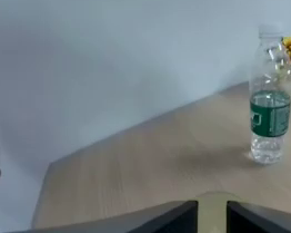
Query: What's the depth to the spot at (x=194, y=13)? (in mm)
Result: about 438 mm
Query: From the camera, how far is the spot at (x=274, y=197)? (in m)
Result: about 0.180 m
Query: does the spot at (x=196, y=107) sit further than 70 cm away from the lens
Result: no
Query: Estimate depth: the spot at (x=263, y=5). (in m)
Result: about 0.441 m
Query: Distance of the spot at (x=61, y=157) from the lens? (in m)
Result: about 0.533 m
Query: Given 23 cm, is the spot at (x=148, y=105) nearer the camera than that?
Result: no
